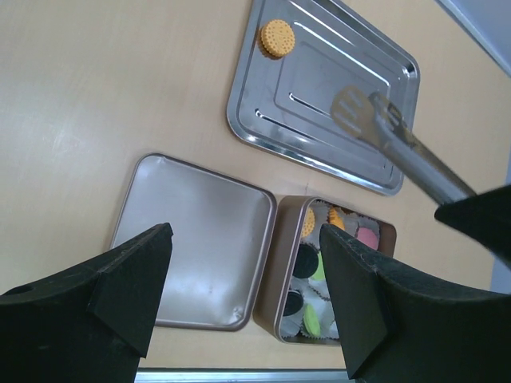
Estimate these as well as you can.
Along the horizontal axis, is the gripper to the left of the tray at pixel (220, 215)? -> no
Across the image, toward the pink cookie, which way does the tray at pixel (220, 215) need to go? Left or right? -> right
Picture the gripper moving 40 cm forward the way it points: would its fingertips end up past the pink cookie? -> yes
